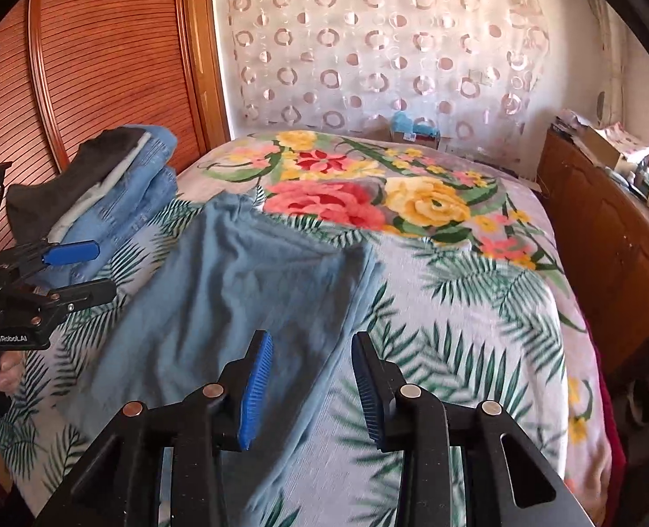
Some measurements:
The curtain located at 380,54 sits 142 cm from the camera.
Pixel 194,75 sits 97 cm from the camera.
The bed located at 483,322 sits 23 cm from the camera.
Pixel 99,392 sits 17 cm from the camera.
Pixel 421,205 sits 86 cm from the camera.
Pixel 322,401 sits 18 cm from the camera.
